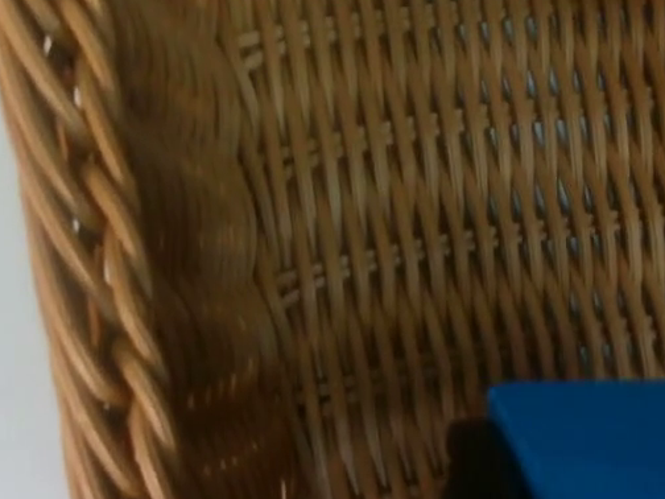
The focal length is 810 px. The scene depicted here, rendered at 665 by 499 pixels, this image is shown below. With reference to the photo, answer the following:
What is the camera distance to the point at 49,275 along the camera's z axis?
0.103m

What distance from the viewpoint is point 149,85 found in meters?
0.123

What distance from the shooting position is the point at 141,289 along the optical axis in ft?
0.342

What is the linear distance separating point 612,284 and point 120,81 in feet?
0.357

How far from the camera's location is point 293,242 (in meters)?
0.160

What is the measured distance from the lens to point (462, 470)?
0.313 ft

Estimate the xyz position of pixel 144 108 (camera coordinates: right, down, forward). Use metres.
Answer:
(-0.027, -0.020, 0.118)

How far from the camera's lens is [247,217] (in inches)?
6.09

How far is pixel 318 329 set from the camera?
15.8 centimetres

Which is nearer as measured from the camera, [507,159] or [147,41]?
[147,41]

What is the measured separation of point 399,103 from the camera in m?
0.167

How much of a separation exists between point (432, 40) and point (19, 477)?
0.395 ft

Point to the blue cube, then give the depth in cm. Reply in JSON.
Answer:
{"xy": [643, 469], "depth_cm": 10.0}

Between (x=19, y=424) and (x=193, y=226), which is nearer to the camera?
(x=193, y=226)

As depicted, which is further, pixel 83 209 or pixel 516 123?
pixel 516 123

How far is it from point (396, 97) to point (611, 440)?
0.288ft

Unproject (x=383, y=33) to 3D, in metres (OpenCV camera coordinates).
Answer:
(0.011, -0.045, 0.170)

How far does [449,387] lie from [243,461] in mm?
50
